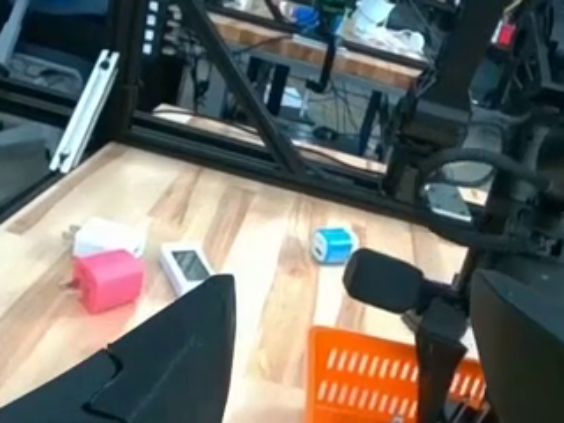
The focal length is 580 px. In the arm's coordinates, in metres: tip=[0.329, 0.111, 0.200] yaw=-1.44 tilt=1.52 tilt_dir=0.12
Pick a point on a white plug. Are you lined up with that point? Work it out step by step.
White plug: at (101, 237)
Where the gripper would land if it went straight down: below the picture
Gap right in the picture ≈ -0.148 m
Gap up in the picture ≈ 0.319 m
Picture right, in the arm's axes = (cos(yaw), sin(yaw)) = (cos(-1.44), sin(-1.44)) = (0.130, -0.991)
Picture up, in the arm's axes = (-sin(yaw), cos(yaw)) = (0.991, 0.130)
Move = gap right * picture right + gap up * picture up = -0.148 * (0.130, -0.991) + 0.319 * (0.991, 0.130) = (0.297, 0.188) m
New position = tip + move = (0.329, 0.111) + (0.297, 0.188) = (0.626, 0.299) m
Length of the move = sqrt(0.297^2 + 0.188^2) = 0.352 m
Lined up (within 0.02 m)? 0.352 >= 0.02, so no
